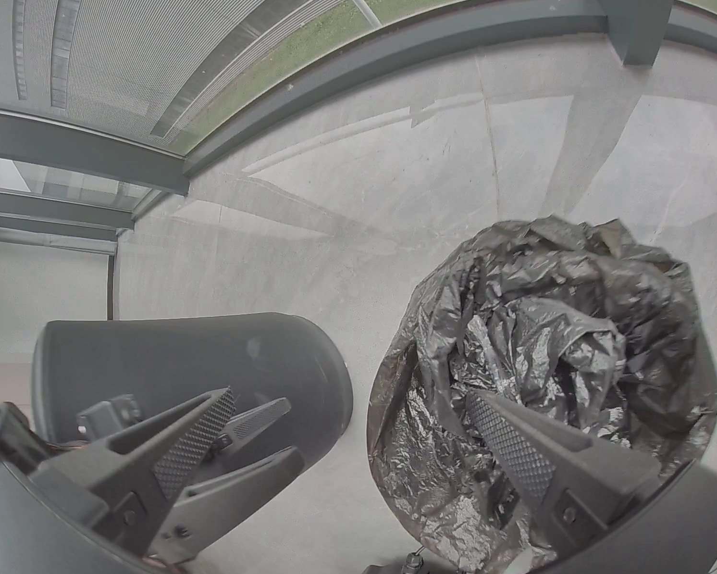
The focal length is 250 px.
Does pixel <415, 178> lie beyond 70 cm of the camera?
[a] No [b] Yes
a
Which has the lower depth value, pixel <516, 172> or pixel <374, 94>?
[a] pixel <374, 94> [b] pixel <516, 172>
b
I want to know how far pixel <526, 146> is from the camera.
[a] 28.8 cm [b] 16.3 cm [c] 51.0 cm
a
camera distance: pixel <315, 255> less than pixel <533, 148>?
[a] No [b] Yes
a
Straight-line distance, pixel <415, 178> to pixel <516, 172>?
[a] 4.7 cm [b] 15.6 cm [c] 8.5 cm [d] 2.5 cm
b
